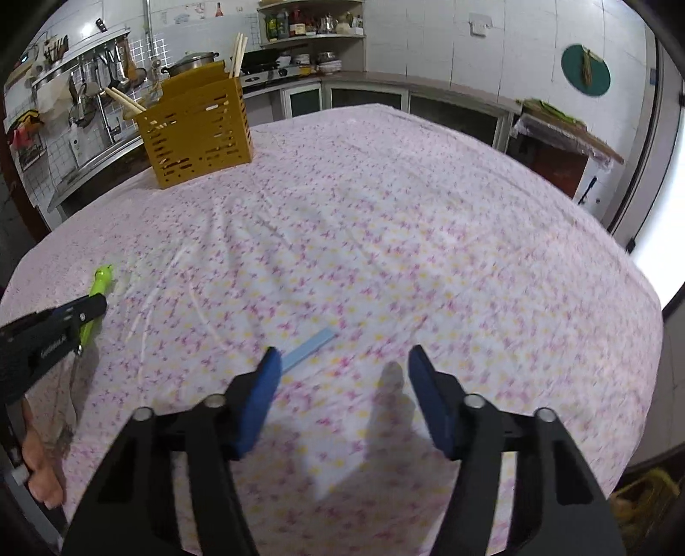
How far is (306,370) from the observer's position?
13.8 centimetres

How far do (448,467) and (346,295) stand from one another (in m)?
0.120

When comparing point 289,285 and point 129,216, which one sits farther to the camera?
point 129,216

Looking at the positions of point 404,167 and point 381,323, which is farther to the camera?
point 404,167

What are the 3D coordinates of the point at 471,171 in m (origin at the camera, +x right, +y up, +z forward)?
(0.163, 0.139, 0.286)

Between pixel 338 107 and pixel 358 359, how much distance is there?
1.630m

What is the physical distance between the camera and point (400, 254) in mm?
193

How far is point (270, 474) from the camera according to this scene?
9.9 centimetres

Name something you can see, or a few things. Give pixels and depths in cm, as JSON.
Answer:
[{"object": "flat light-blue utensil handle", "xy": [311, 347], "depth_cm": 14.7}, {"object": "holder", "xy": [197, 133], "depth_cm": 28.0}]

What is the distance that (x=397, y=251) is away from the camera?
195 millimetres

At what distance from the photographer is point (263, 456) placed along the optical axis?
0.105 meters

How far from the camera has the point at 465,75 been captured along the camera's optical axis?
1.186 metres

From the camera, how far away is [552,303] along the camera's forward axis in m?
0.156

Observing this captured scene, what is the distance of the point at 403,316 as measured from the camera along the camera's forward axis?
157 mm

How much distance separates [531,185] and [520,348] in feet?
0.823

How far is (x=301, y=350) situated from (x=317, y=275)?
0.058 meters

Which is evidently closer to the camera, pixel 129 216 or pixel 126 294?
pixel 126 294

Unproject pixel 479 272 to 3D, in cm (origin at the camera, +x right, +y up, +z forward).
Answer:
(10.2, 0.7, 17.8)
